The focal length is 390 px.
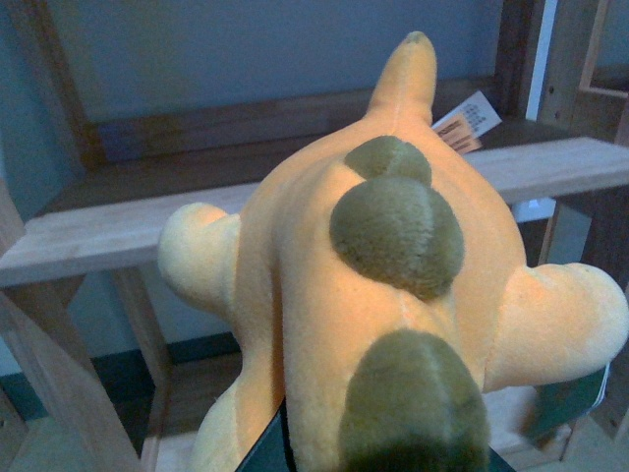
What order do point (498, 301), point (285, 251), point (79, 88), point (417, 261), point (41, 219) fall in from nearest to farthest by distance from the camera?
point (417, 261)
point (285, 251)
point (498, 301)
point (41, 219)
point (79, 88)

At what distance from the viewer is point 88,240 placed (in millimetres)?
307

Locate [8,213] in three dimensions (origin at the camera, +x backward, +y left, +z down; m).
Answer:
(-0.311, 0.246, -0.021)

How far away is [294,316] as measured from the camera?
74 mm

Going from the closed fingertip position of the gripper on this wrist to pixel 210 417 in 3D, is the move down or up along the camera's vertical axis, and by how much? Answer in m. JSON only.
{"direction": "down", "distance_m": 0.031}

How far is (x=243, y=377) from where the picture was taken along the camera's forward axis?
0.118 m

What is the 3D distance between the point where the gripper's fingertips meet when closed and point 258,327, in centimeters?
2.9

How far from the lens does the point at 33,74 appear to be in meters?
0.458

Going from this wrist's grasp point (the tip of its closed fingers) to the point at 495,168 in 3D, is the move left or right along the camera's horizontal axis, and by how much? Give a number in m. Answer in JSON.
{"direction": "right", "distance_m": 0.168}

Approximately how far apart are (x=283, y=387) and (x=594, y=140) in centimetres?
48.9

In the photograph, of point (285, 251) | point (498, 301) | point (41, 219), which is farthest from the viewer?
point (41, 219)

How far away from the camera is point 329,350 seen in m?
0.066

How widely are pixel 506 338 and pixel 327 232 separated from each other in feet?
0.258

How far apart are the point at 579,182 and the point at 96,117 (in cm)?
57.9

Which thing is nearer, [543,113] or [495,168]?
[495,168]

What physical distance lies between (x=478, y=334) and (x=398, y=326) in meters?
0.065

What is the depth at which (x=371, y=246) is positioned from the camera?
6.5 cm

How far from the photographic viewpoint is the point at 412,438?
0.168 feet

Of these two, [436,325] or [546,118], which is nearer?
[436,325]

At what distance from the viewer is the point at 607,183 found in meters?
0.351

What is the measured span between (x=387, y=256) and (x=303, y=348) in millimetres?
23

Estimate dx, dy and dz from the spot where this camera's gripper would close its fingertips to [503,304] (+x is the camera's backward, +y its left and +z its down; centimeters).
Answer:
(-2.0, -5.0, -0.3)

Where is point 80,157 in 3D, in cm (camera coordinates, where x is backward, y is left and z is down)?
(-49.7, 30.0, -10.6)

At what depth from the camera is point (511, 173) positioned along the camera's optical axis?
364 millimetres

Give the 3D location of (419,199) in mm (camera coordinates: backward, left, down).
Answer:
(-66, -18, -7)

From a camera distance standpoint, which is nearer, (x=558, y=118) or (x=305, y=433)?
(x=305, y=433)

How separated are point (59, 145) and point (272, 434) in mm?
566
